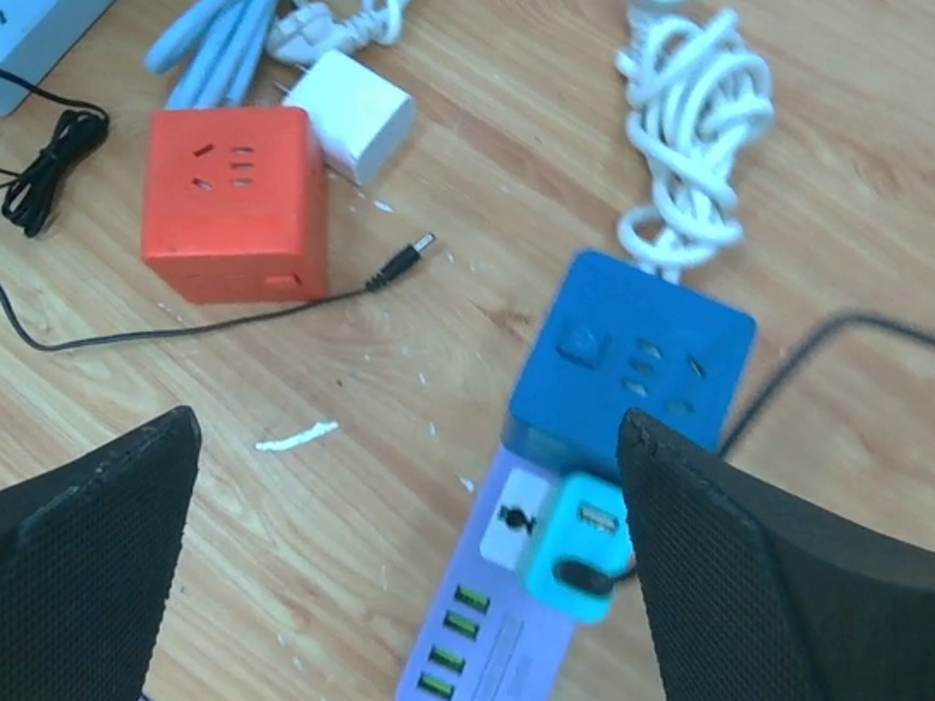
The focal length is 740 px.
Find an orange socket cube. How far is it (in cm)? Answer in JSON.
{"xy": [232, 219], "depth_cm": 26.3}
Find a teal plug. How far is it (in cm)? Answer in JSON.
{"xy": [581, 533], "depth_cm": 22.0}
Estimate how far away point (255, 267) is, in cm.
27.3
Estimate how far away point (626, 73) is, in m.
0.331
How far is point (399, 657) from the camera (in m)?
0.282
